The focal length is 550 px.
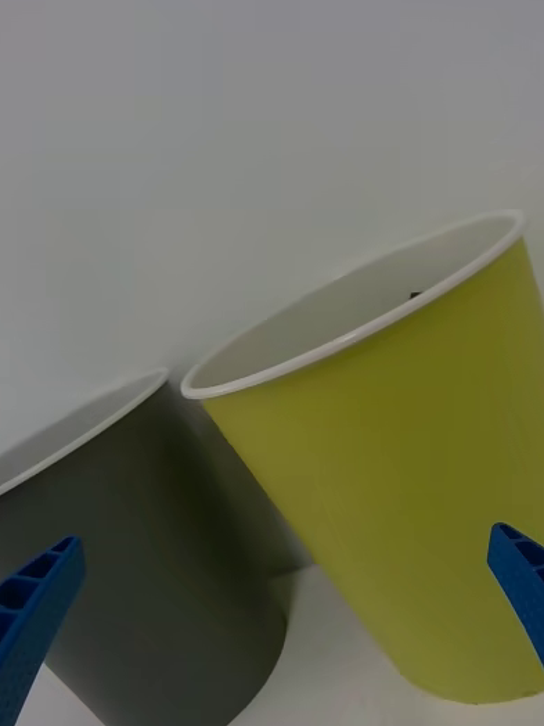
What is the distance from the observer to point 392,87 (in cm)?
35.0

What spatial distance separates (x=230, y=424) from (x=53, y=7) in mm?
316

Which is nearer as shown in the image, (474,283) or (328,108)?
(474,283)

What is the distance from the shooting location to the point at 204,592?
1.229 ft

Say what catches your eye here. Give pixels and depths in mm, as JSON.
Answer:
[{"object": "light green bin", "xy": [413, 457], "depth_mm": 238}, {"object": "gray bin", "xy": [122, 582], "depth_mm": 344}]

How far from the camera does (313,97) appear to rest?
36.0cm

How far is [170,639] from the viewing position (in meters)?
0.358

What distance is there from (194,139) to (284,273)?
0.111m

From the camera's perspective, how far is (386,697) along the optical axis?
1.046 ft

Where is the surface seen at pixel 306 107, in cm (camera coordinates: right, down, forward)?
(2.3, -16.8, 36.3)

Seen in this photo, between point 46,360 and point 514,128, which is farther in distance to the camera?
point 46,360

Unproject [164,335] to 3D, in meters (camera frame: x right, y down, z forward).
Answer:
(-0.087, -0.021, 0.444)

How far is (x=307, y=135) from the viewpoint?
14.53 inches

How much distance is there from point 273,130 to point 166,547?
11.38 inches

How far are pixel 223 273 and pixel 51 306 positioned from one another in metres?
0.151

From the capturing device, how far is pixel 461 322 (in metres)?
0.221

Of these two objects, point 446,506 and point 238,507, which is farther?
point 238,507

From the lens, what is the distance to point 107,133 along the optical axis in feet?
1.301
